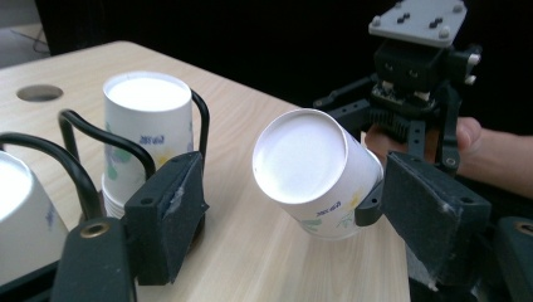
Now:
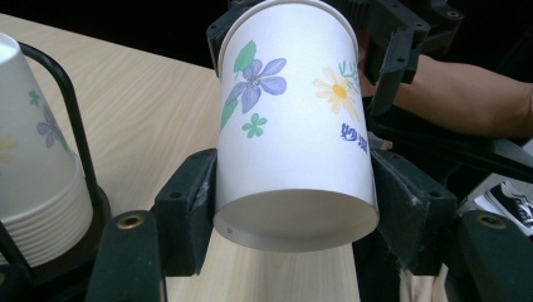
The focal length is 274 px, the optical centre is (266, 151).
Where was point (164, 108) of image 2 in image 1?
[247, 134]
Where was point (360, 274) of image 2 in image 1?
out of view
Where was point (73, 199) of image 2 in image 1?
hidden
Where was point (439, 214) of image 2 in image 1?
on the gripper
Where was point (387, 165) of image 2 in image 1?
on the gripper
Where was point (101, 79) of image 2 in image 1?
hidden
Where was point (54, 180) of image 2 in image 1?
hidden
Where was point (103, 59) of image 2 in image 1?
[201, 86]
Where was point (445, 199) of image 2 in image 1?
on the gripper
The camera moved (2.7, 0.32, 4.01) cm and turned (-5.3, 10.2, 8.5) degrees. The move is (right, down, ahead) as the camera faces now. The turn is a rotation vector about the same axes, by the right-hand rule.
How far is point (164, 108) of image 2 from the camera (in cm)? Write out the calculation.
Same point in image 1: (247, 134)
Lens distortion: small
With the camera's turn undone = (247, 134) rotated by (5.3, -10.2, -8.5) degrees = (192, 114)
Shift in x = 192 − 164 = 28 px
Pixels from centre = 192 − 266 = -74 px
Depth = (focal length × move right − pixels from centre × move ahead) ÷ shift = (274 × 2.7 − (-74) × 4.01) ÷ 28 = (739.8 − (-296.74)) ÷ 28 = 1036.54 ÷ 28 = 37.0 cm
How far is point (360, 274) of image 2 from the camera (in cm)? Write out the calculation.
Same point in image 1: out of view, so can't triangulate
Estimated depth ≈ 29.0 cm
